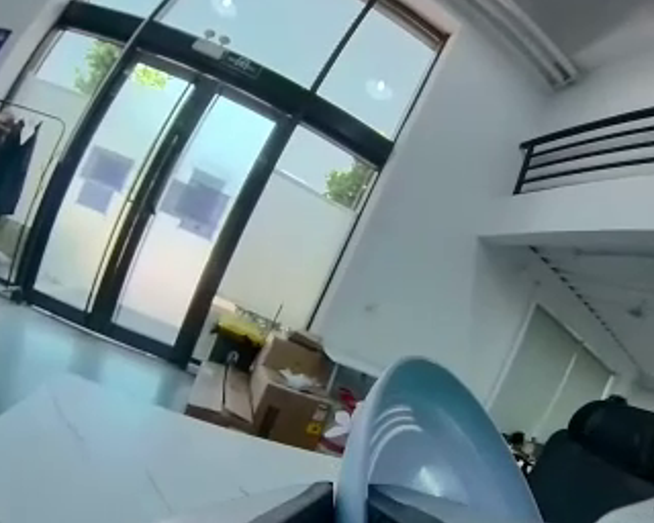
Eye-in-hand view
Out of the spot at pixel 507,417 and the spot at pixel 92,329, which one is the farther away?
The spot at pixel 507,417

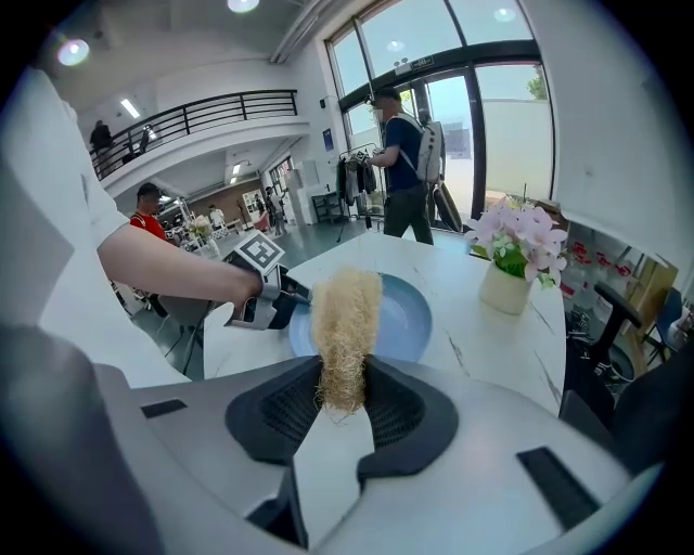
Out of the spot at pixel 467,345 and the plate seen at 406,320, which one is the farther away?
The plate seen at 406,320

